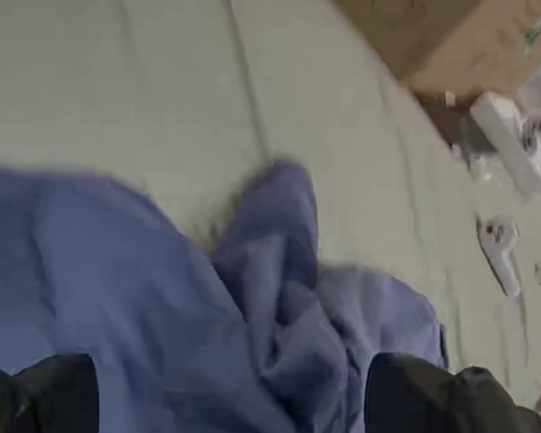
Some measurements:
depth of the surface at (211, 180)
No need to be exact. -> 35 cm
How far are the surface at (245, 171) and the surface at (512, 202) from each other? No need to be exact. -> 66 cm
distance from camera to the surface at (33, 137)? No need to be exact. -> 28 cm
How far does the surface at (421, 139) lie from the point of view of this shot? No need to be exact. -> 62 cm
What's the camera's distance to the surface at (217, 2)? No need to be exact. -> 51 cm
